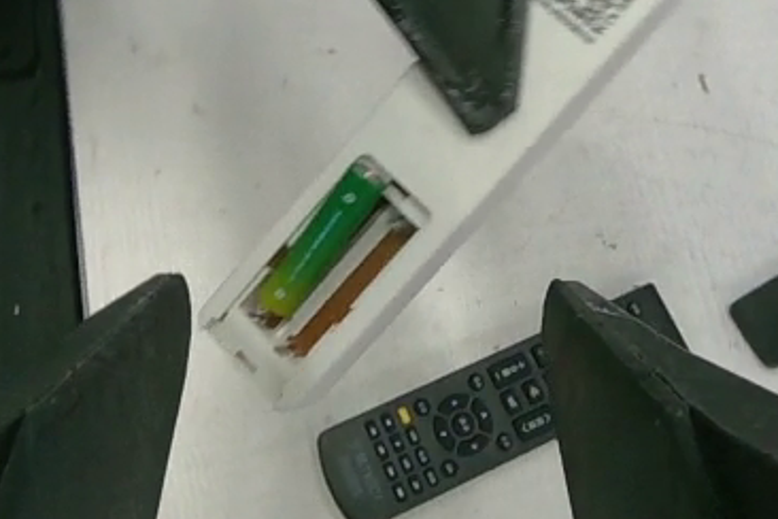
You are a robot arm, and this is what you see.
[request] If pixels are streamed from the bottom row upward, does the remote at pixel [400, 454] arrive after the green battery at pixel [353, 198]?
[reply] No
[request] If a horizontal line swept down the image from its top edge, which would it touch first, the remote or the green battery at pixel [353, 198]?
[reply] The green battery
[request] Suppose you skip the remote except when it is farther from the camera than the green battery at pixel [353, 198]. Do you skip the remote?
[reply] No
